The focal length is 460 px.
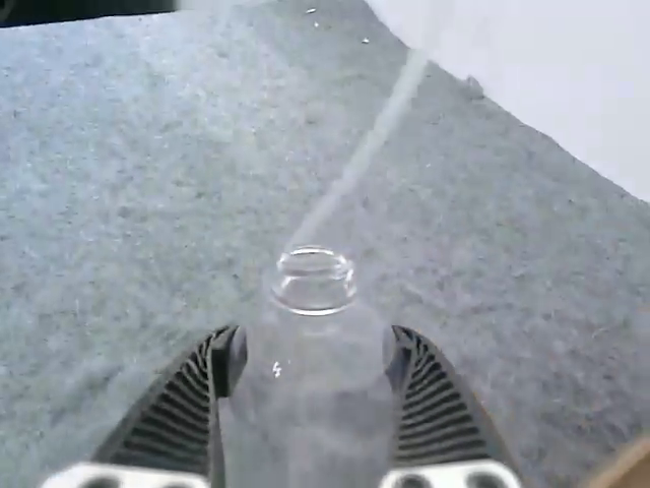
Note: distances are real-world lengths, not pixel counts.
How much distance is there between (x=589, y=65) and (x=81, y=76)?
410 millimetres

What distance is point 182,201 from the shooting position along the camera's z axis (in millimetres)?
294

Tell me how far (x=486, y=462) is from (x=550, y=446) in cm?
18.4

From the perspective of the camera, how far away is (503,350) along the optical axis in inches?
10.28

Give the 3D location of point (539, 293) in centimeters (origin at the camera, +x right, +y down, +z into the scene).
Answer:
(12.9, 3.1, 28.9)

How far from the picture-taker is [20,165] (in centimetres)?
29.6

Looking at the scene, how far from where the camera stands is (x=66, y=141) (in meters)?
0.314

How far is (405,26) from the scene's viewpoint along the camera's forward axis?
51.5 cm

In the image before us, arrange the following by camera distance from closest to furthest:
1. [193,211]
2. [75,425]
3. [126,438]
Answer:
1. [126,438]
2. [75,425]
3. [193,211]

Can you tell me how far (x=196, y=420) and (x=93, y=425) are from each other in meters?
0.148

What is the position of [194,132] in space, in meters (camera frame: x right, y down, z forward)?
(-0.103, -0.083, 0.339)

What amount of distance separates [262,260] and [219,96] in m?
0.172

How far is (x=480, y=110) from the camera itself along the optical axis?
416 millimetres

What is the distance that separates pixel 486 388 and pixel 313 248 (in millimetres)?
127

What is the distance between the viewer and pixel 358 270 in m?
0.281

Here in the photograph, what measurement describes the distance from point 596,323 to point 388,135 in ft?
0.662

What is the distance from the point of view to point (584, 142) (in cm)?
39.8

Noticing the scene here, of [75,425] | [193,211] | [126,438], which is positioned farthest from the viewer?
[193,211]

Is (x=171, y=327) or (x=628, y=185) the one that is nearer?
(x=171, y=327)

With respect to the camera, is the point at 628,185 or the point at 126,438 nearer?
the point at 126,438

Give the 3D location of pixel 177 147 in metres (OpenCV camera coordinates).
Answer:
(-0.111, -0.068, 0.326)

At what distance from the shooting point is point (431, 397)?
0.316 ft

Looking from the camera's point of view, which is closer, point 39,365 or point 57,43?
point 39,365
